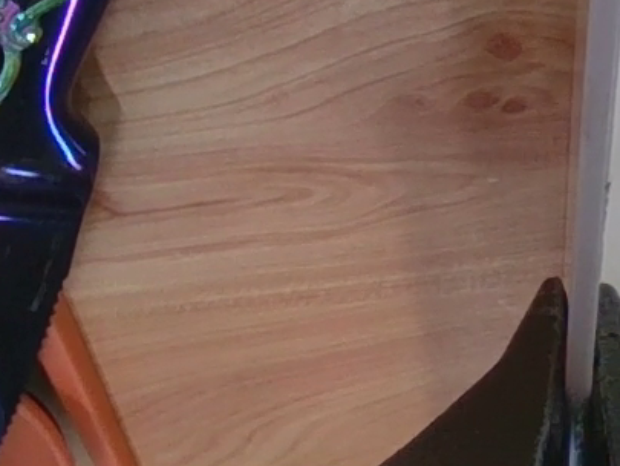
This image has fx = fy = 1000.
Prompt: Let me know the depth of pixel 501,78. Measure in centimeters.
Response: About 15.9 centimeters.

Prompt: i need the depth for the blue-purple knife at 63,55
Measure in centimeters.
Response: About 15.5 centimeters.

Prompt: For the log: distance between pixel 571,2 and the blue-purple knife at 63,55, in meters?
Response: About 0.074 meters.

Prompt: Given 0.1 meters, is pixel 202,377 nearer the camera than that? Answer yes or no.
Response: No.

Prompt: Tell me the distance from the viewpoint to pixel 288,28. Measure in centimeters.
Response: About 16.1 centimeters.

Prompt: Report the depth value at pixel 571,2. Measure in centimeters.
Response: About 14.8 centimeters.

